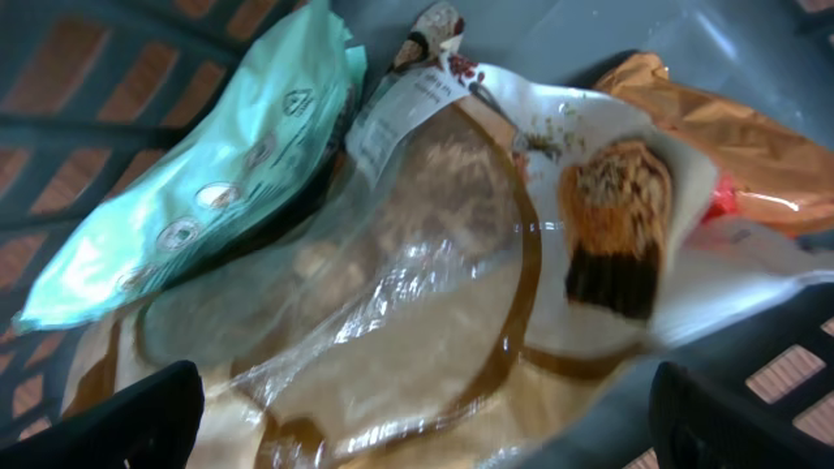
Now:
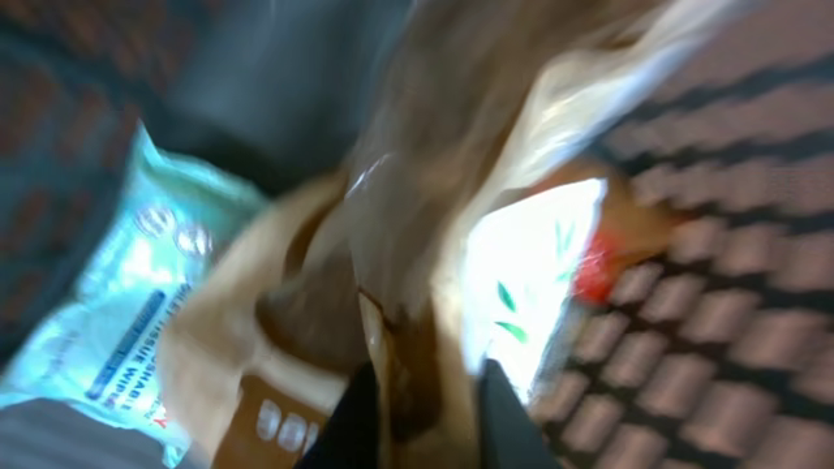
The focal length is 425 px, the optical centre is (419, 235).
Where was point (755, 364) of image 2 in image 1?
out of view
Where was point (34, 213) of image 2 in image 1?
[206, 87]
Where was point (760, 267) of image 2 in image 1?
out of view
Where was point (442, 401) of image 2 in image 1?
on the gripper
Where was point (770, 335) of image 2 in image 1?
out of view
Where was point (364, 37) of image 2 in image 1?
out of view
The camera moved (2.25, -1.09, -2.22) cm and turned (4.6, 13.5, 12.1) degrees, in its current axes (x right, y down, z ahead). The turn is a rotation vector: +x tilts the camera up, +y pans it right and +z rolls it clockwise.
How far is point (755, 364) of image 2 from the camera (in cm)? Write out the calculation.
Same point in image 1: out of view, so can't triangulate
Estimated depth ~ 15.6 cm
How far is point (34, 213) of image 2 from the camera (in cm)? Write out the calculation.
Same point in image 1: (206, 87)
Lens distortion: small
Without the rotation = (206, 87) rotated by (-4.6, -13.5, -12.1) degrees = (40, 168)
Shift in y = 168 - 213 = -45 px
Pixels from centre = 168 - 235 = -67 px
Depth = (focal length * move down - pixels from centre * move ahead) / shift = (425 * (-1.09) - (-67) * (-2.22)) / (-45) = (-463.25 - 148.74) / (-45) = -611.99 / (-45) = 13.6 cm
